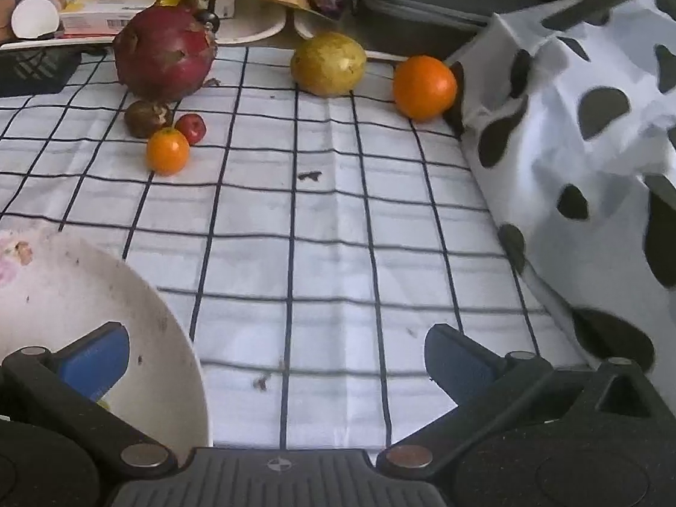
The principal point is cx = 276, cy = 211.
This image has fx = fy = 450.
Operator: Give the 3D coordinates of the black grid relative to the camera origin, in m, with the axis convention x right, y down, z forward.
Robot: (0.017, 0.015, 0.253)
